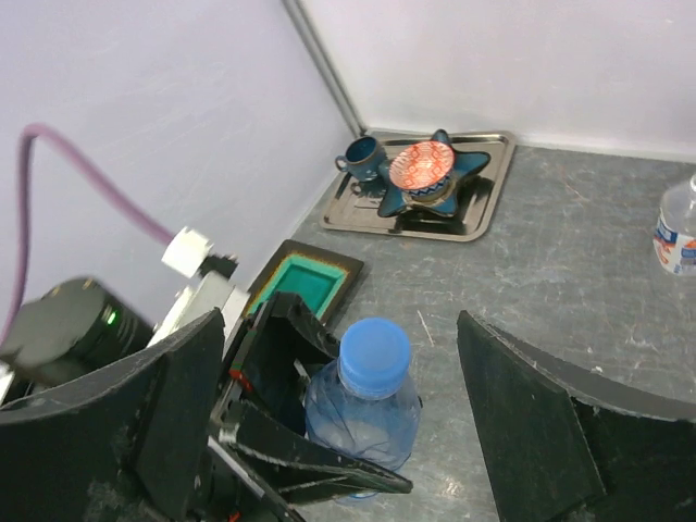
Question: With a close-up lens at one fixed working distance, which of the bottle near <346, 407> or the blue cap near <375, 347> would take more scanning to image completely?
A) the blue cap
B) the bottle
Answer: B

Question: If only a small patch of counter is free, is the bottle near <346, 407> the worse one to put there rather than the blue cap near <375, 347>?
A) yes
B) no
Answer: A

